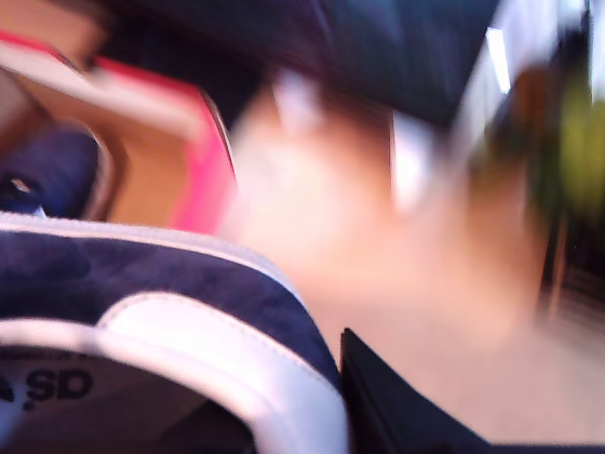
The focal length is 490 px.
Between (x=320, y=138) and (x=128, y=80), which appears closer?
(x=128, y=80)

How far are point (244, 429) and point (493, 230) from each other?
0.42m

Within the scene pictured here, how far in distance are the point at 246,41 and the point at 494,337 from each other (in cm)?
30.7

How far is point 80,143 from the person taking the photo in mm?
425

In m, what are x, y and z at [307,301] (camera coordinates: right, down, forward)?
(0.004, 0.064, 0.421)

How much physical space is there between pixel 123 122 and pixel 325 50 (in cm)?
18.5

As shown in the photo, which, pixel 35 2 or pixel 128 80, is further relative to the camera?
pixel 35 2

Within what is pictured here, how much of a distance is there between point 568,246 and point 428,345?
6.04 inches

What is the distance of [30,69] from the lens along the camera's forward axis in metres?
0.40

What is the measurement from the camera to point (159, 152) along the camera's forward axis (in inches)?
17.16

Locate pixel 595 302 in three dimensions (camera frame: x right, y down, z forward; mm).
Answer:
(253, 65, 422)

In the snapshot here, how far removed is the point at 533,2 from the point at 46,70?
1.258 ft

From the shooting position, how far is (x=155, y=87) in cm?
36.9

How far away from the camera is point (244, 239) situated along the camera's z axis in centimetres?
44.4

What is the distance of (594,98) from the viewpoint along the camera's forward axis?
1.164 feet

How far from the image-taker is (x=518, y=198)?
1.525ft

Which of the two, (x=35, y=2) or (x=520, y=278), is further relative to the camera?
(x=35, y=2)

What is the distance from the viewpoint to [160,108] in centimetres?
36.3

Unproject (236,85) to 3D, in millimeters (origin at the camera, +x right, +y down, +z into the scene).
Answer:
(-69, -146, 514)

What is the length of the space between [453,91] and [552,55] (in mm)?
121

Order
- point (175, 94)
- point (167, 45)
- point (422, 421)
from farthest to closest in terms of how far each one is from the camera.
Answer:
point (167, 45), point (175, 94), point (422, 421)

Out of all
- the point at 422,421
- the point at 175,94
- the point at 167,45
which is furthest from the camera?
the point at 167,45

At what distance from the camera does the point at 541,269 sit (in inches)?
17.24
